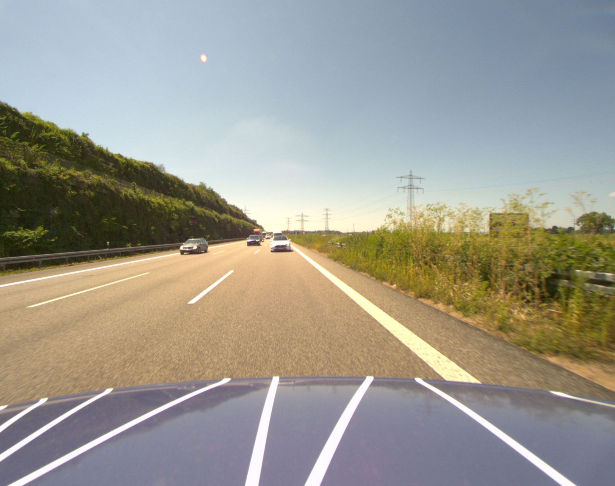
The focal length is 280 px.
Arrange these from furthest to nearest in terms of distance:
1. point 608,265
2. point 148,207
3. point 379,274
point 148,207 → point 379,274 → point 608,265

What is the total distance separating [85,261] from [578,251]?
85.0 ft

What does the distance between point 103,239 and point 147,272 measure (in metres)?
14.9

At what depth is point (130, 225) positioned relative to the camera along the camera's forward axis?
28178 mm

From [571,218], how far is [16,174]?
25.7m

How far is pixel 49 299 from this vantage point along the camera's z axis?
710cm

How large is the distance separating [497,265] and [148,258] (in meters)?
22.1

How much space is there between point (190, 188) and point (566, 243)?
74.9 m

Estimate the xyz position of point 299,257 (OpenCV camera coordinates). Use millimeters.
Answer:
(-732, 1014, 19027)

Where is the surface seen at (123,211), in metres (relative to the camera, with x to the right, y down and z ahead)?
(-19.94, -3.43, 27.73)

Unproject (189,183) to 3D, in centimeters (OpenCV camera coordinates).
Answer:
(-3417, -1710, 7580)

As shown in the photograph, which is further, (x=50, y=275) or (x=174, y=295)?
(x=50, y=275)

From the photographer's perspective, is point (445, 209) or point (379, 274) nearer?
point (445, 209)

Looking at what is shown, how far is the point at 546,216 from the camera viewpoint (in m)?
4.76

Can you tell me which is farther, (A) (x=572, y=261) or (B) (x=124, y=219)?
(B) (x=124, y=219)

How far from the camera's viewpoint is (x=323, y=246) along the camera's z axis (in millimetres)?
24476

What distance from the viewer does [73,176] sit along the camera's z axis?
2115 cm

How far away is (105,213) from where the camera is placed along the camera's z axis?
24221 millimetres

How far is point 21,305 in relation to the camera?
6372mm

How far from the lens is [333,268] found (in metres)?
13.3

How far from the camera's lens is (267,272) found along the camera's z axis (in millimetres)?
12120

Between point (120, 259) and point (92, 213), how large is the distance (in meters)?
5.88

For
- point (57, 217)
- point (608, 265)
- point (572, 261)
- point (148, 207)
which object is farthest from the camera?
point (148, 207)
